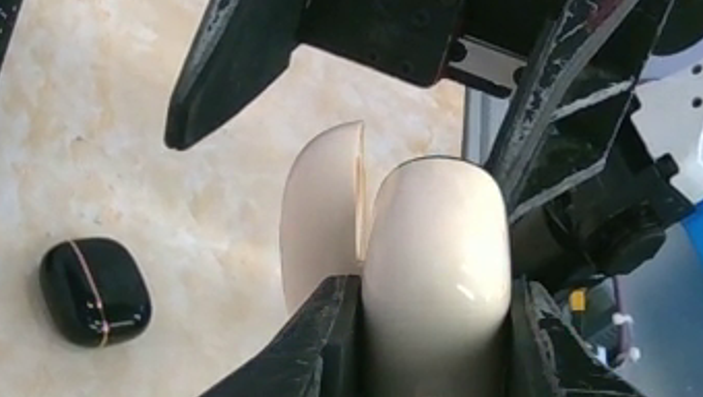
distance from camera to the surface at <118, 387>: 41.9 cm
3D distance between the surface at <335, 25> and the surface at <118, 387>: 24.3 cm
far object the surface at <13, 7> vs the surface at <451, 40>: the surface at <13, 7>
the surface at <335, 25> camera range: 24.3 cm
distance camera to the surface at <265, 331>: 48.3 cm
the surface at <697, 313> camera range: 73.1 cm
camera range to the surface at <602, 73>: 21.4 cm
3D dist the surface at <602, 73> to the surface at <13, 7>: 35.7 cm
